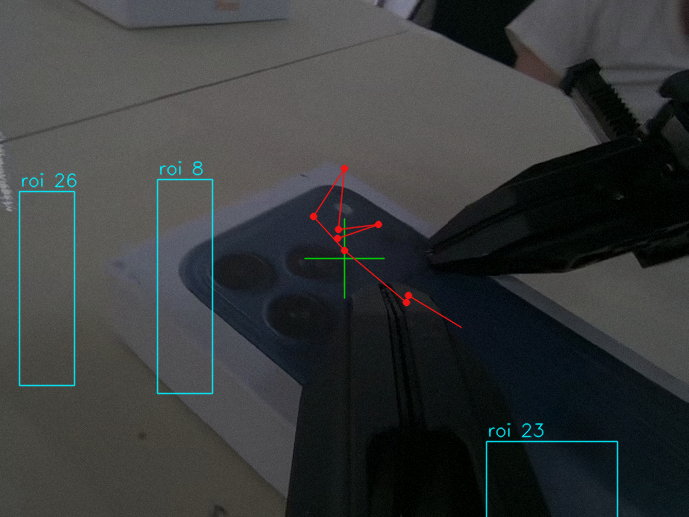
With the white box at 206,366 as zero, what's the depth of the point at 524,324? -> 39 millimeters
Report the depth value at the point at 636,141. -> 116 millimeters
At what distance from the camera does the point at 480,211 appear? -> 128 millimeters
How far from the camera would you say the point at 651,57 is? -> 716 millimeters
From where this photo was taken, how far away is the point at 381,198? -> 162 millimeters
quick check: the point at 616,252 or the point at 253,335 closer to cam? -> the point at 253,335
